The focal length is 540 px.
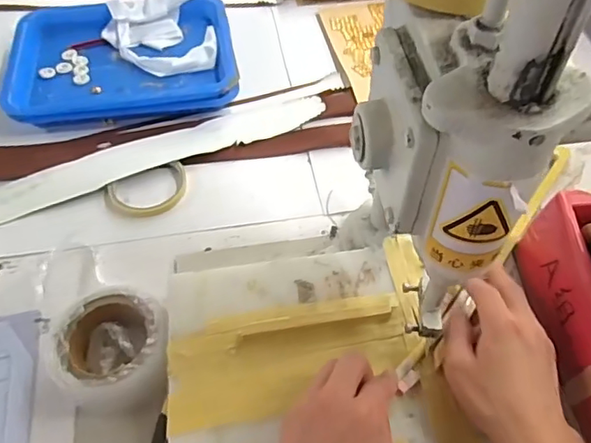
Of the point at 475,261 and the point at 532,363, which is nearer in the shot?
the point at 475,261

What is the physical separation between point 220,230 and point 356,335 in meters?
0.219

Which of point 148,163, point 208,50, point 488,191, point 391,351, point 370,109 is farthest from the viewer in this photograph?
point 208,50

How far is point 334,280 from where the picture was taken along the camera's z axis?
501 millimetres

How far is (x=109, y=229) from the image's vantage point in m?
0.604

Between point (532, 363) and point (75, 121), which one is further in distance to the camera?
point (75, 121)

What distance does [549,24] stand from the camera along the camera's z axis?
0.691 feet

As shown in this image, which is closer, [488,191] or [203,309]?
[488,191]

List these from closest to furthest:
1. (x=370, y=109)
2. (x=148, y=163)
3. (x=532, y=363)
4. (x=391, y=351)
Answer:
(x=370, y=109), (x=532, y=363), (x=391, y=351), (x=148, y=163)

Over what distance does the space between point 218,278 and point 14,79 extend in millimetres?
408

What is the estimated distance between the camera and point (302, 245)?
60.0 centimetres

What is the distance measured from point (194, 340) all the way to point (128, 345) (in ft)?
0.256

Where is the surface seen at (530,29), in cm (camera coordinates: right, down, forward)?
(9.8, -8.0, 21.7)

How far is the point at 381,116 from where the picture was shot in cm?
31.4

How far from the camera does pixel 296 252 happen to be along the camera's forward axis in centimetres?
59.1

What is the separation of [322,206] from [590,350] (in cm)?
32.3

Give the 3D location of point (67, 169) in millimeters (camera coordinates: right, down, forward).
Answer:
(-262, -61, 642)

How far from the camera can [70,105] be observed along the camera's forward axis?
679 millimetres

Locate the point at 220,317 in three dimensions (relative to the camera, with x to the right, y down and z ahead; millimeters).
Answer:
(-64, 82, 476)

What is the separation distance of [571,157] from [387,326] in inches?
11.88

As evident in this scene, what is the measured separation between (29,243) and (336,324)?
348 mm

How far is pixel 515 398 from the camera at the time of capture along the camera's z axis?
37.6 centimetres

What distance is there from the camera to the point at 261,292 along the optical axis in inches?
19.49
